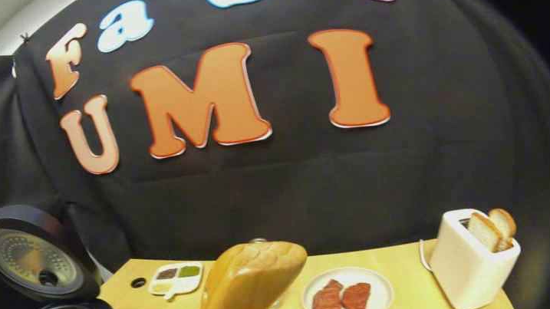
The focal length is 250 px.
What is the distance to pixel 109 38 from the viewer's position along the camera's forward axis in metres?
0.58

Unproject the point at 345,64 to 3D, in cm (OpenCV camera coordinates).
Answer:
(18.8, -26.4, 57.1)

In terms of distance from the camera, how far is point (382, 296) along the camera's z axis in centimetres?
40.7

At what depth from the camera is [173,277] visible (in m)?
0.56

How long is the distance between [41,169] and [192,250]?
67.2cm

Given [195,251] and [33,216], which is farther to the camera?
[195,251]

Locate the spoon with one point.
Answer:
[245,292]

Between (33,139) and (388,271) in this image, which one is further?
(33,139)

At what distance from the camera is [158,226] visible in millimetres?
718

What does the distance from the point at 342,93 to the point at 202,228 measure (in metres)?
0.60

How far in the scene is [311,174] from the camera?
637mm

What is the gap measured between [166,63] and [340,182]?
0.59 metres

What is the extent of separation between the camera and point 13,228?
0.17 metres

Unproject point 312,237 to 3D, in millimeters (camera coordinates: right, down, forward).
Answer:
(116, 262, 668)

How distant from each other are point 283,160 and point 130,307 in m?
0.60

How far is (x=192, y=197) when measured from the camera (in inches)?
26.94

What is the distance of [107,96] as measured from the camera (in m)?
0.63

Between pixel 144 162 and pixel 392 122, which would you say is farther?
pixel 144 162
